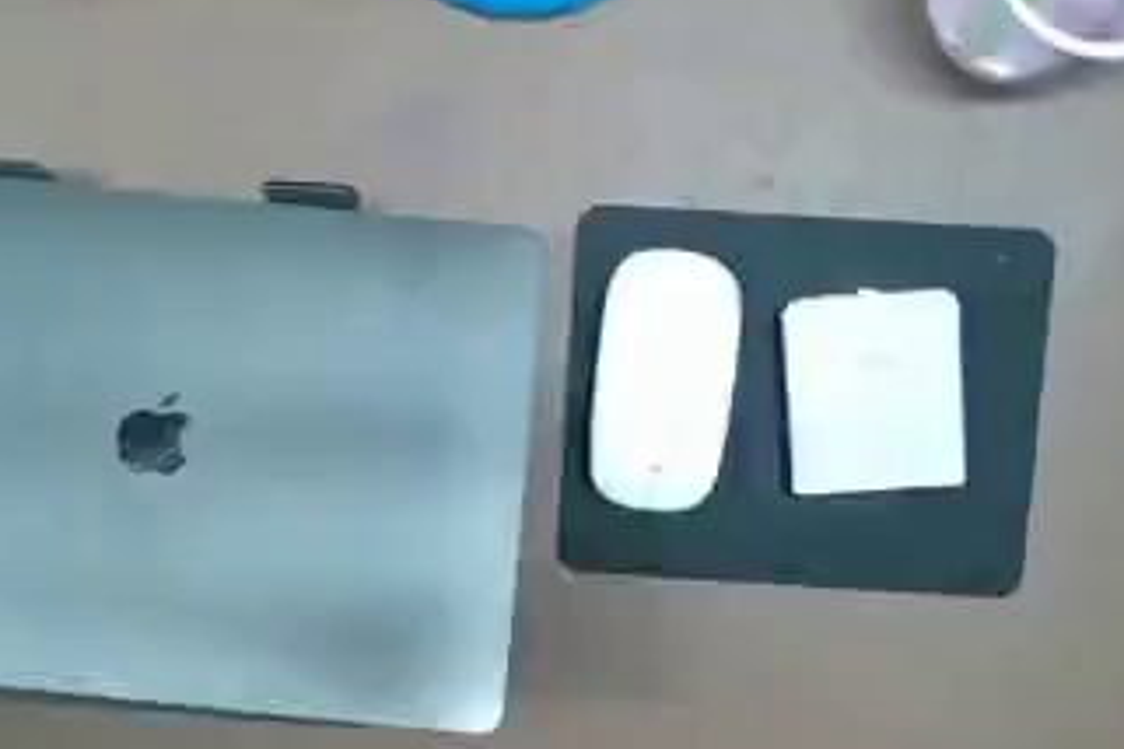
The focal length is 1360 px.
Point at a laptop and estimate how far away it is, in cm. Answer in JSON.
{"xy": [124, 446], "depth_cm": 55.0}
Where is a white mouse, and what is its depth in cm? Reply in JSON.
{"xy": [670, 341], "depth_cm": 57.5}
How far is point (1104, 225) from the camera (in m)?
0.586
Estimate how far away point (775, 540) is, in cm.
60.8
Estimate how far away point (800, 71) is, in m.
0.585
